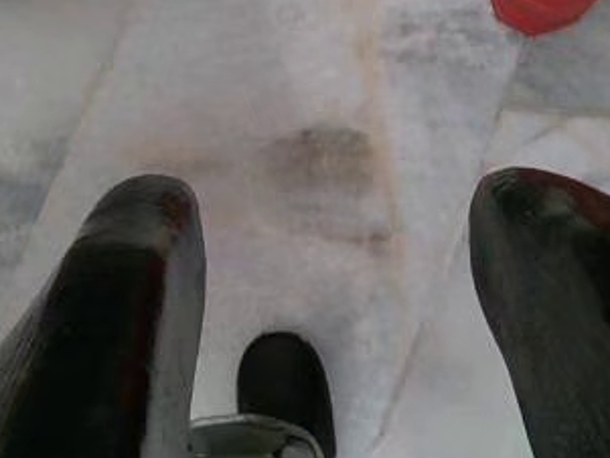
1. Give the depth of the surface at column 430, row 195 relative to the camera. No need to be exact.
The depth is 26 in.
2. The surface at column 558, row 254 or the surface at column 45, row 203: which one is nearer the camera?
Going with the surface at column 558, row 254.
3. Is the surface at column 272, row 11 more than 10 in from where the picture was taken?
Yep
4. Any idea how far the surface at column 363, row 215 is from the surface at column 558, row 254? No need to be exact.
It comes to 23 in.
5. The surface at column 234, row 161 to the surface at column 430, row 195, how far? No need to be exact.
Somewhere around 6 in.
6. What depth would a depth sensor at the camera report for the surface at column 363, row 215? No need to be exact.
26 in or so.
